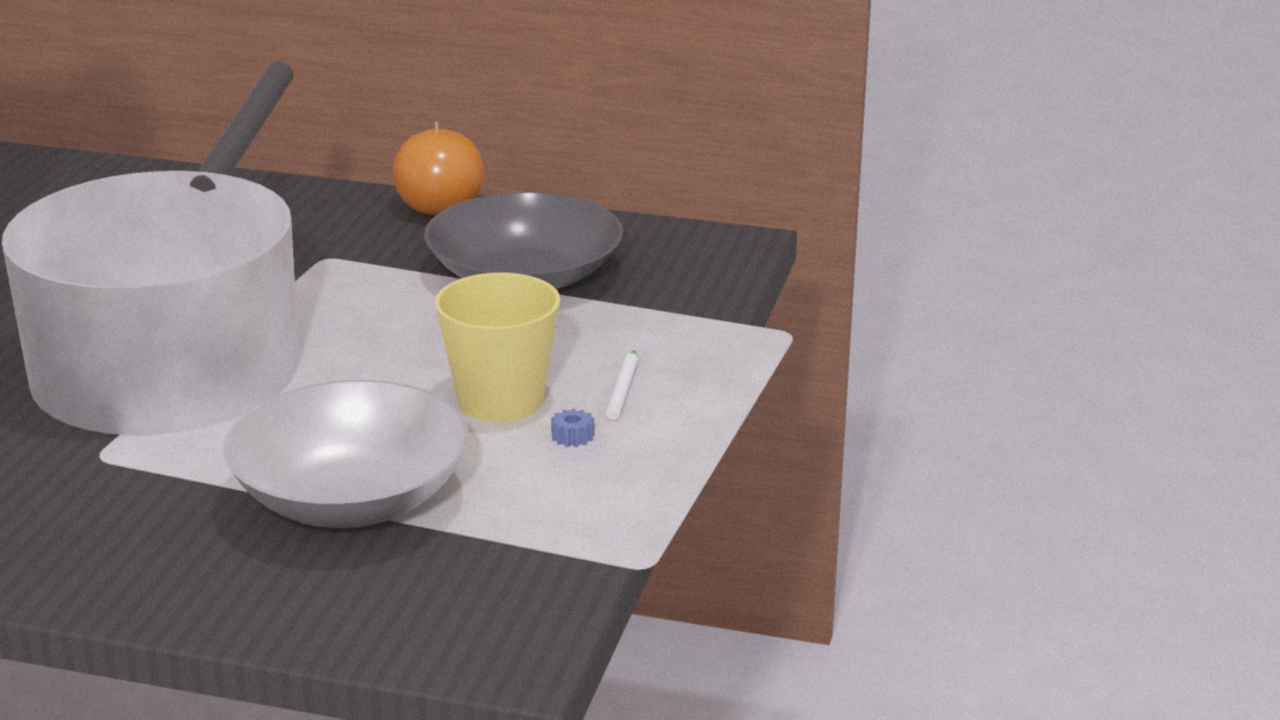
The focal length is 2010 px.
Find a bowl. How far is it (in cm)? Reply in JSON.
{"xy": [346, 451], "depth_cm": 136.6}
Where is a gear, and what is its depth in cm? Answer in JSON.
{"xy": [572, 428], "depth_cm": 138.2}
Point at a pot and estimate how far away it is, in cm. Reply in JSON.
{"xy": [164, 329], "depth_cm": 136.1}
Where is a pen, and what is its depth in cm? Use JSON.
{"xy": [622, 386], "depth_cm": 144.3}
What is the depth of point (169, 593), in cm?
123.1
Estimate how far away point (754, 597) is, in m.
2.223
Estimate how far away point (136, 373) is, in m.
1.374
